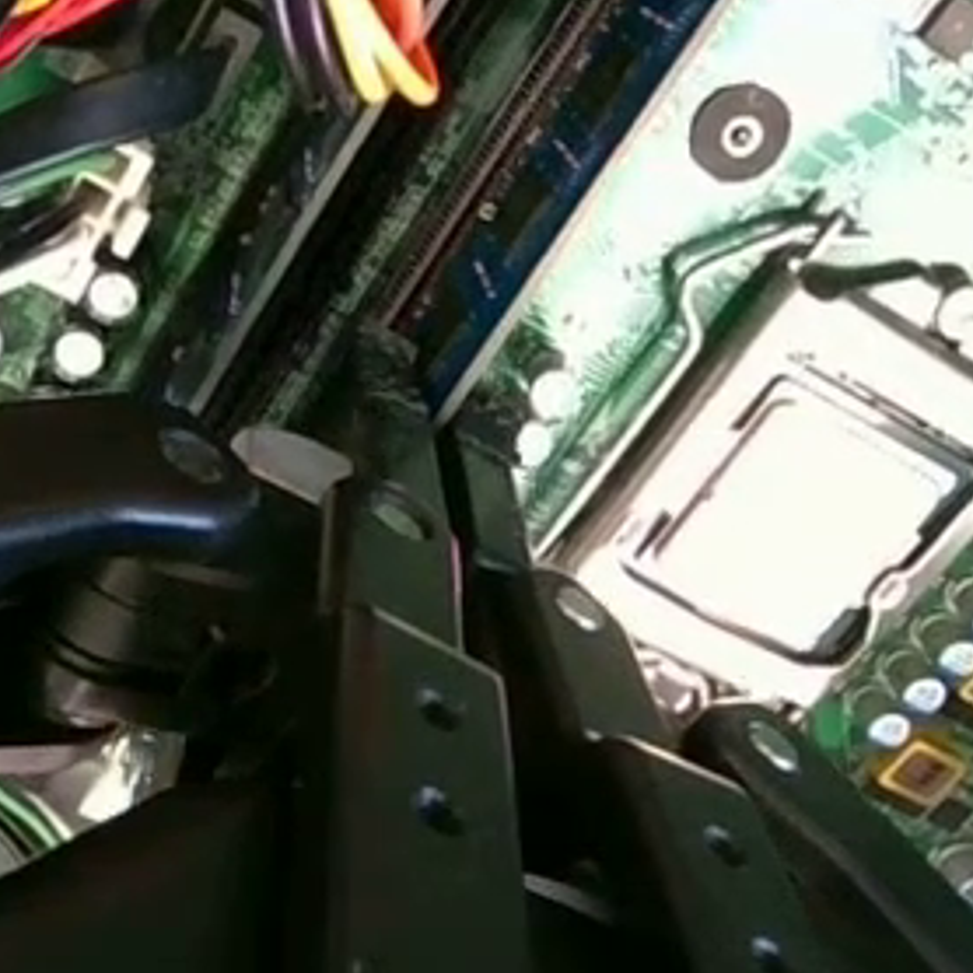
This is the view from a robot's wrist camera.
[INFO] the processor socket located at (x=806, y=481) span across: 5.5 centimeters
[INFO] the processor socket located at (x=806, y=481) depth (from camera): 18.2 centimeters
